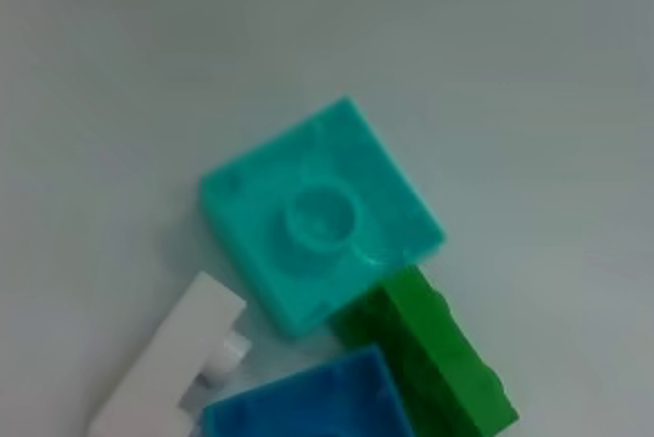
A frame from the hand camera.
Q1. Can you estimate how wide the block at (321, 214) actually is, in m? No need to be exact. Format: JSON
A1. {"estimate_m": 0.03}

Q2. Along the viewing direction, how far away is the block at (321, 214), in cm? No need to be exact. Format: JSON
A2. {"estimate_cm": 24}

